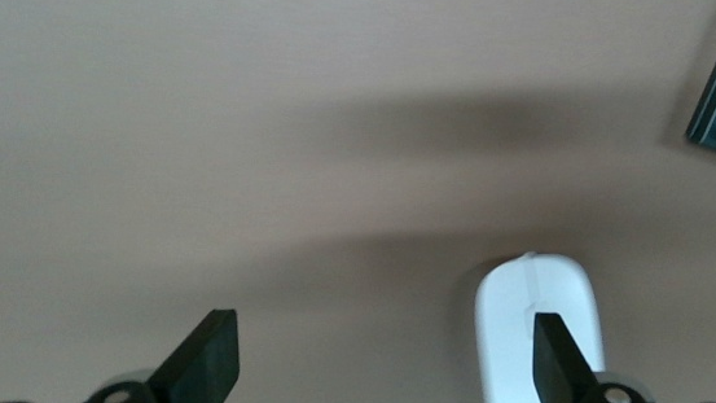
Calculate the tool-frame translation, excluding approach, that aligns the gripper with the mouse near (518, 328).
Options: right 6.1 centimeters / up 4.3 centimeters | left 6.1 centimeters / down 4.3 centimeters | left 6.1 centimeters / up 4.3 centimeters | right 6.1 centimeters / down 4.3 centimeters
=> right 6.1 centimeters / down 4.3 centimeters
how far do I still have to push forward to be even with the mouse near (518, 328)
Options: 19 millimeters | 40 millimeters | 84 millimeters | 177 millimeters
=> 84 millimeters
